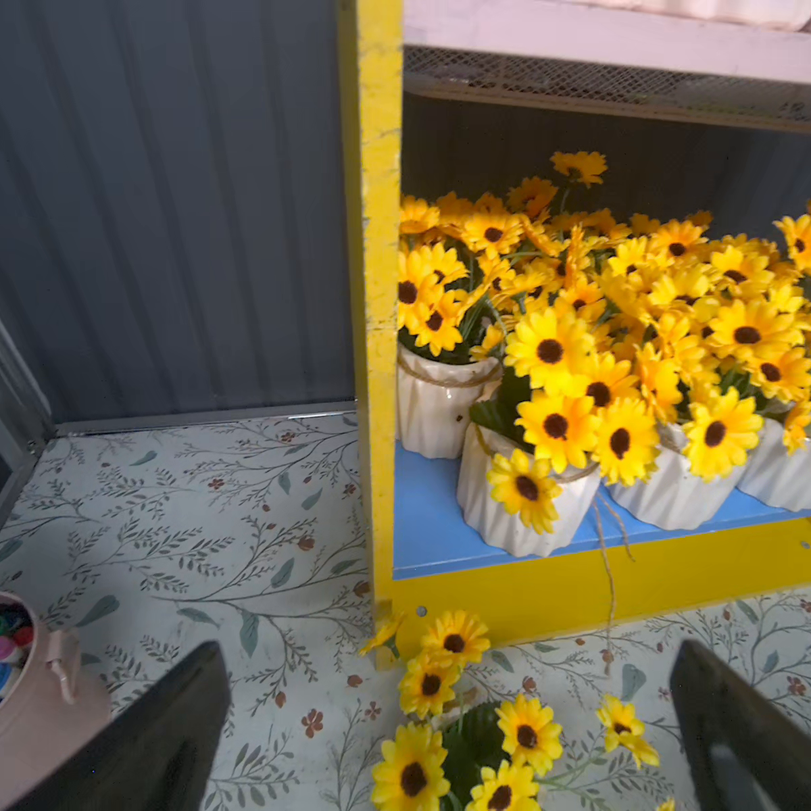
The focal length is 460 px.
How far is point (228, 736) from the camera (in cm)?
33.1
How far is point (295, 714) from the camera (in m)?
0.34
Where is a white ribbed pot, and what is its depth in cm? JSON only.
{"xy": [499, 528], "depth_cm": 28.7}
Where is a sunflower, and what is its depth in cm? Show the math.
Location: (526, 722)
Opposite edges: (502, 749), (555, 723)
Span in pixels = sqrt((555 - 502)^2 + (749 - 723)^2) = 59 px
True span ≈ 3.3 cm
Depth = focal length * true span / span in pixels = 460 * 3.3 / 59 = 25.7 cm
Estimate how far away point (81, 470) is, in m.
0.48
